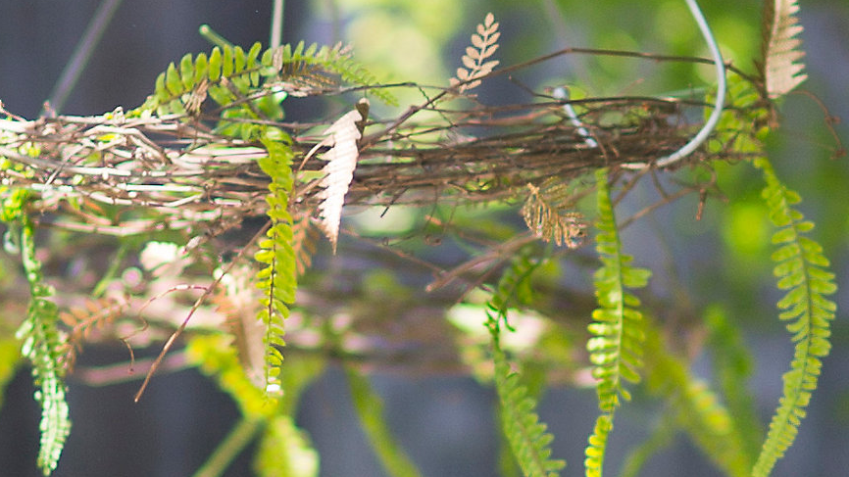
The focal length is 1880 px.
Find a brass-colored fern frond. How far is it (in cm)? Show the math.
Location: (340, 168)
Edges: (332, 251), (358, 102)
Apparent span = √((358 − 332)² + (251 − 102)²) = 151 px
Actual span ≈ 5.4 cm
Depth = focal length × actual span / apparent span = 1880 × 5.4 / 151 = 67.2 cm
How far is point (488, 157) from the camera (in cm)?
73.0
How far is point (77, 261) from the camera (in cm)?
90.9
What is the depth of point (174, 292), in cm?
85.8
